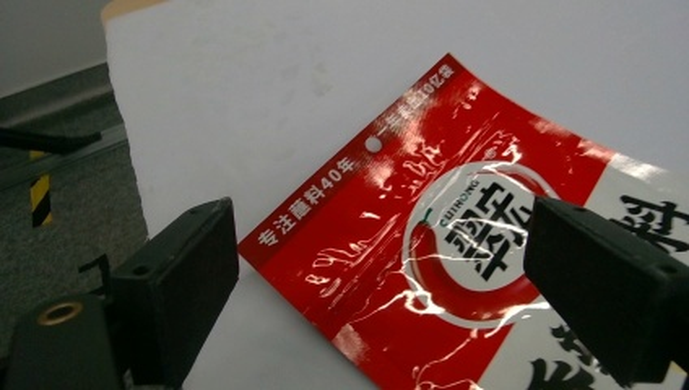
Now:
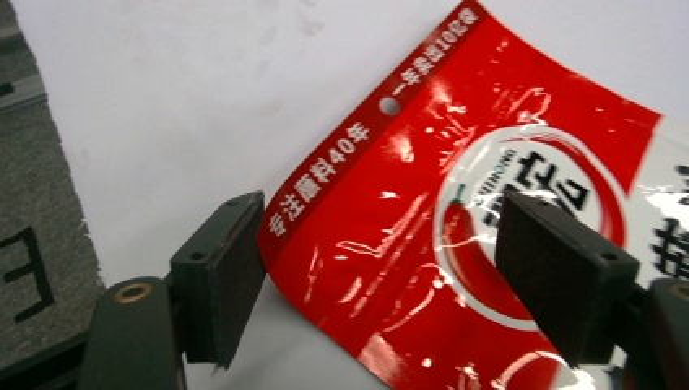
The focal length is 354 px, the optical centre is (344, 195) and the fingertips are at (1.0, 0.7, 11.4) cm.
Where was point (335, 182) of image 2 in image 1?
[323, 204]
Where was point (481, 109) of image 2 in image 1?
[452, 147]
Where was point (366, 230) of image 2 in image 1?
[346, 243]
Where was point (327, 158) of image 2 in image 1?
[318, 185]
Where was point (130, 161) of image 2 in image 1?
[182, 195]
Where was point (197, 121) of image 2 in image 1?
[230, 165]
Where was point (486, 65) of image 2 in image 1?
[460, 111]
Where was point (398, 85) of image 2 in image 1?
[382, 127]
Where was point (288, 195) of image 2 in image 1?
[282, 216]
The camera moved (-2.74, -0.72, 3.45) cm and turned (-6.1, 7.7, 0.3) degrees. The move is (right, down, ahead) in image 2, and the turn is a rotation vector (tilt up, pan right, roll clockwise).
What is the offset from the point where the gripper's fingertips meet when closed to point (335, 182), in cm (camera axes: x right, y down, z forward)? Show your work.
Same point in image 1: (323, 204)
Lens distortion: small
Without the rotation = (323, 204) rotated by (6.1, -7.7, -0.3) degrees = (274, 166)
Shift in x = 274 − 335 = -61 px
Pixels from centre = 274 − 344 = -70 px
Depth = (focal length × move right − pixels from centre × move ahead) / shift = (354 × (-2.74) − (-70) × 3.45) / (-61) = (-969.96 − (-241.5)) / (-61) = -728.46 / (-61) = 11.9 cm
Right of the camera = (x − centre x) × depth / focal length = (335 − 344) × 11.9 / 354 = -0.3 cm
Down from the camera = (y − centre y) × depth / focal length = (182 − 195) × 11.9 / 354 = -0.4 cm
Offset = (right, down, depth) − fingertips = (-0.3, -0.4, 11.9) − (1.0, 0.7, 11.4) = (-1.3, -1.1, 0.5) cm
Would the fingertips close on that exact spot? maybe
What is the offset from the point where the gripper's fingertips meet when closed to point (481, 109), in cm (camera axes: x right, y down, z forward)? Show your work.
Same point in image 1: (452, 147)
Lens distortion: small
Without the rotation = (452, 147) rotated by (6.1, -7.7, -0.3) degrees = (403, 110)
Shift in x = 403 − 481 = -78 px
Pixels from centre = 403 − 344 = 59 px
Depth = (focal length × move right − pixels from centre × move ahead) / shift = (354 × (-2.74) − 59 × 3.45) / (-78) = (-969.96 − 203.55) / (-78) = -1173.51 / (-78) = 15.0 cm
Right of the camera = (x − centre x) × depth / focal length = (481 − 344) × 15.0 / 354 = 5.8 cm
Down from the camera = (y − centre y) × depth / focal length = (109 − 195) × 15.0 / 354 = -3.6 cm
Offset = (right, down, depth) − fingertips = (5.8, -3.6, 15.0) − (1.0, 0.7, 11.4) = (4.8, -4.3, 3.6) cm
Would the fingertips close on that exact spot? no
